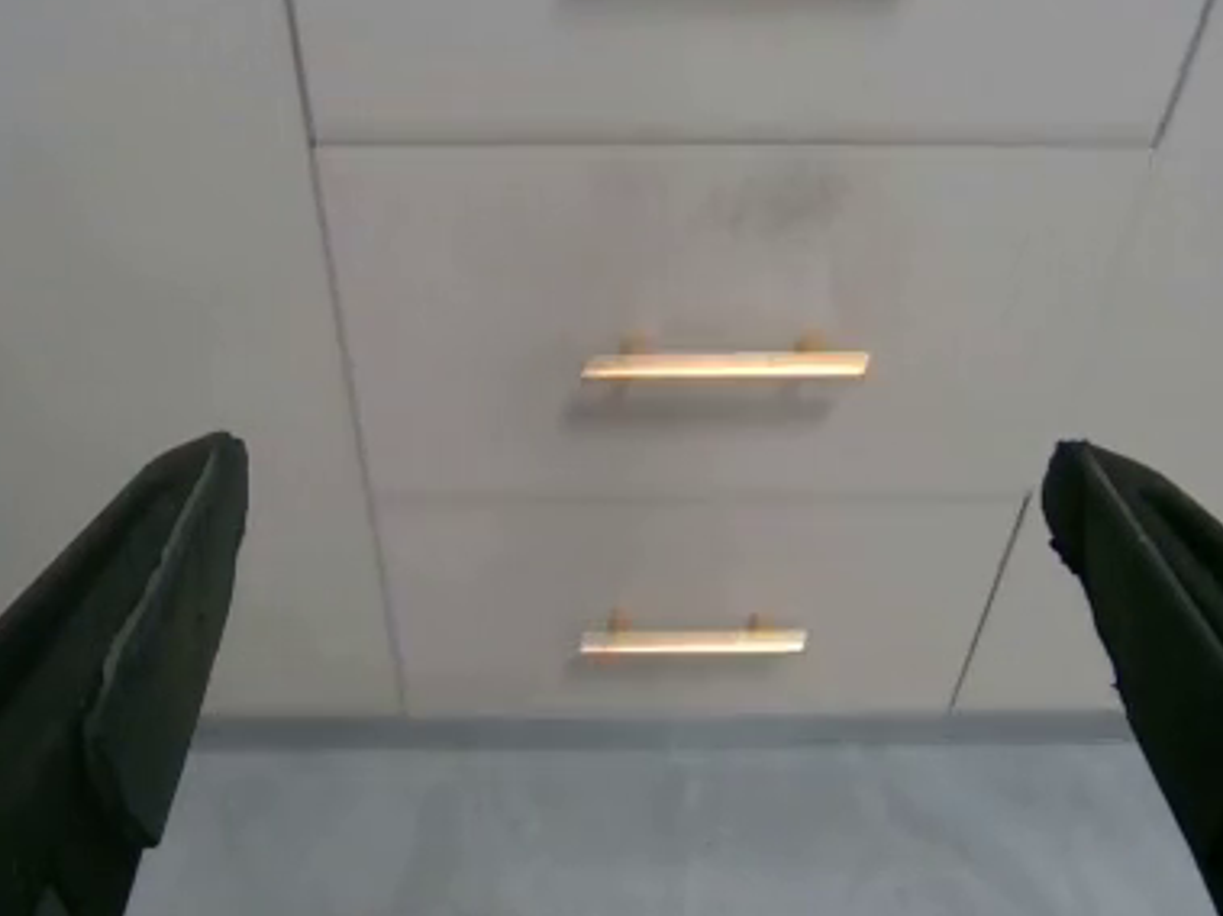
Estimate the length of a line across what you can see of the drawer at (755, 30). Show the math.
Actual size ~ 40.1 cm
Edges: (301, 30), (1192, 30)
Size in pixels = 1192 - 301 = 891 px
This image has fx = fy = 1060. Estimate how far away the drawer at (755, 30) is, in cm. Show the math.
Depth = focal length * actual size / size in pixels = 1060 * 40.1 / 891 = 47.7 cm
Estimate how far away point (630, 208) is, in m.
0.529
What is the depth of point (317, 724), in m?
0.866
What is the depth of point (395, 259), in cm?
54.2
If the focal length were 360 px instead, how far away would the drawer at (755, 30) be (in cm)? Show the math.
Depth = focal length * actual size / size in pixels = 360 * 40.1 / 891 = 16.2 cm
